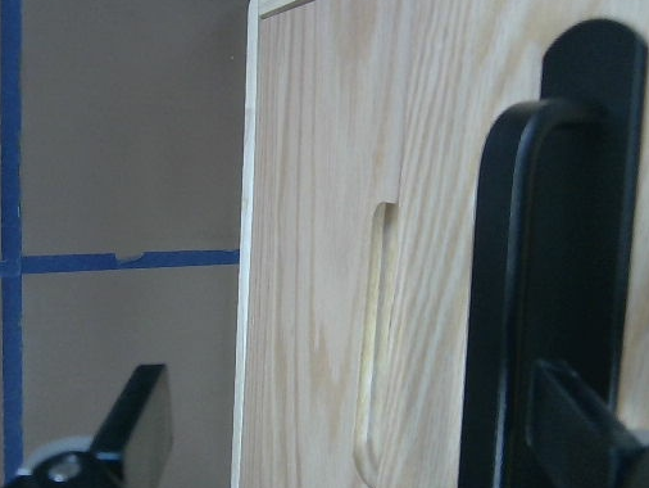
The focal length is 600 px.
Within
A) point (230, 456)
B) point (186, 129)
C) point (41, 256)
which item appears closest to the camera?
point (41, 256)

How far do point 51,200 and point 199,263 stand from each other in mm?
93

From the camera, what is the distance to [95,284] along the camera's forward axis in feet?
1.115

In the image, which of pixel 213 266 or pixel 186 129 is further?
pixel 213 266

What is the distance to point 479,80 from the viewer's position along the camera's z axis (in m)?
0.192

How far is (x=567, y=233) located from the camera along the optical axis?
0.496 feet

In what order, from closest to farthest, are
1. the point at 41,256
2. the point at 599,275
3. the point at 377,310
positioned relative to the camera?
the point at 599,275 → the point at 377,310 → the point at 41,256

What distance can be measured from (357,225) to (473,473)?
12.4 cm

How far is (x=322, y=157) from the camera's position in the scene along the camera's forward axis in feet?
0.925

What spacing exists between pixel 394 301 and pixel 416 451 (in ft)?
0.181

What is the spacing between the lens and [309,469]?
300mm

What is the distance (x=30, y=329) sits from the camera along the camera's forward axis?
32.7cm

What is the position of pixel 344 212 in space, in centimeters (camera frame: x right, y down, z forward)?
(0.9, -1.4, 26.6)

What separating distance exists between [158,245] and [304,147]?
11.6 cm

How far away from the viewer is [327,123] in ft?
0.911

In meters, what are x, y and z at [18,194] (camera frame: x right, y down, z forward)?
(-0.162, -0.026, 0.312)

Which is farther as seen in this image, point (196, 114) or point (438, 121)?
point (196, 114)

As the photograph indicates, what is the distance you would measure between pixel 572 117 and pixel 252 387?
26.7 centimetres

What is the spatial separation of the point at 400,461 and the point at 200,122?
0.222m

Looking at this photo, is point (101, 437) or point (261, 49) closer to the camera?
point (101, 437)

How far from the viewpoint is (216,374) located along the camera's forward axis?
39.0 centimetres

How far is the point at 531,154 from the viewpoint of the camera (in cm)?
14.0

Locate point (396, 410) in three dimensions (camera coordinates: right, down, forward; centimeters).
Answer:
(2.8, 6.4, 23.1)
